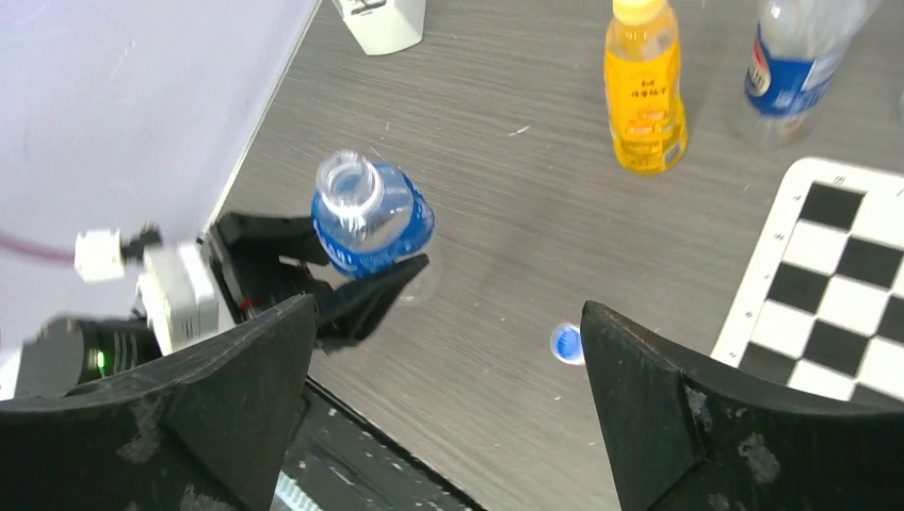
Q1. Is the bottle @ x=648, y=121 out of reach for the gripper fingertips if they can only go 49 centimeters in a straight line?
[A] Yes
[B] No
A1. [B]

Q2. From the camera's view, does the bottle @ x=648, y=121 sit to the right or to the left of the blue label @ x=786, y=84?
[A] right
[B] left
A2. [B]

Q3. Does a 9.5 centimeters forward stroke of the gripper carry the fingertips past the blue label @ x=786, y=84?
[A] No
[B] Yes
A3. [A]

